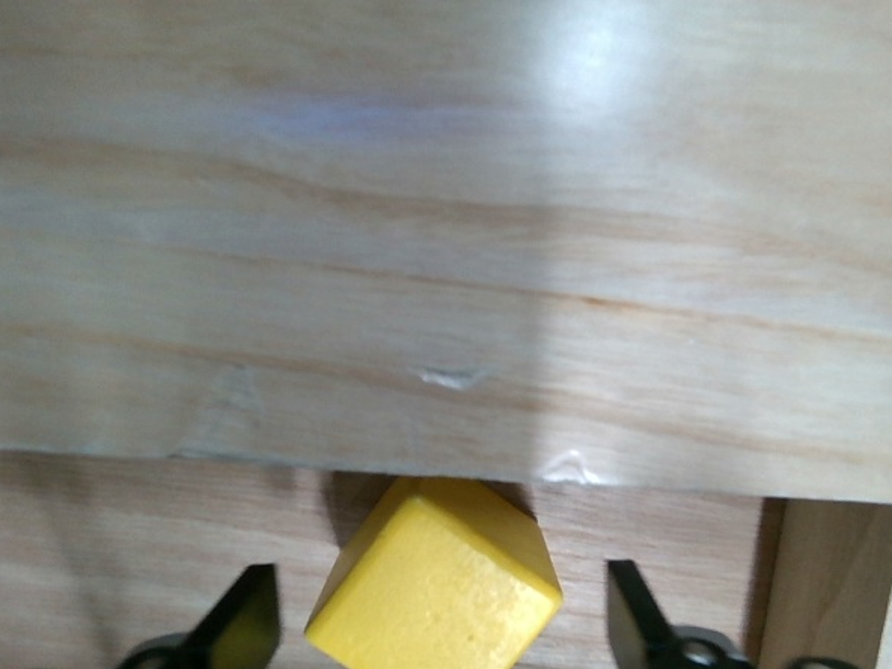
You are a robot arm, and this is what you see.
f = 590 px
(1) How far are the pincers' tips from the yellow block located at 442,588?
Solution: about 0.012 m
